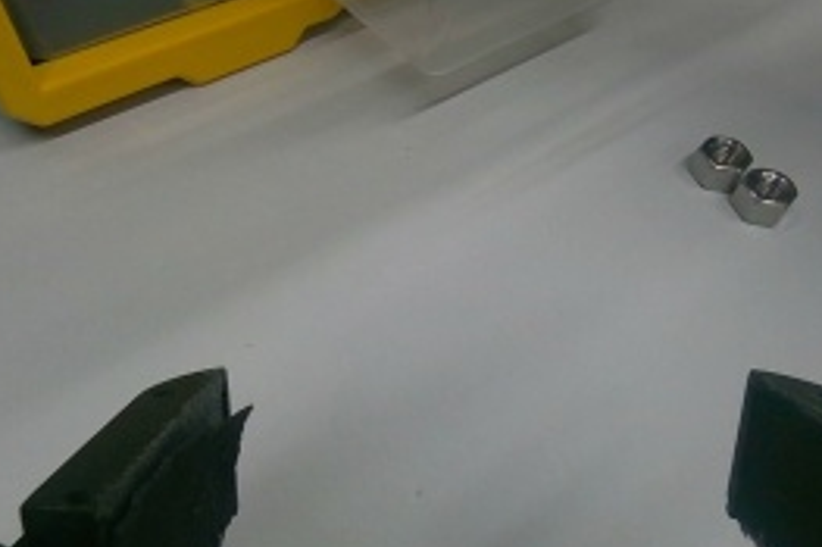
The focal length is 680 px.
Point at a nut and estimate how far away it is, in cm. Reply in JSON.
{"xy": [720, 157], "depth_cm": 28.7}
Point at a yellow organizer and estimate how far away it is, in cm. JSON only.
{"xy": [242, 29], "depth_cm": 29.7}
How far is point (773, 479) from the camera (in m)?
0.088
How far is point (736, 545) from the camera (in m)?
0.207
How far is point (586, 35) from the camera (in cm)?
34.0
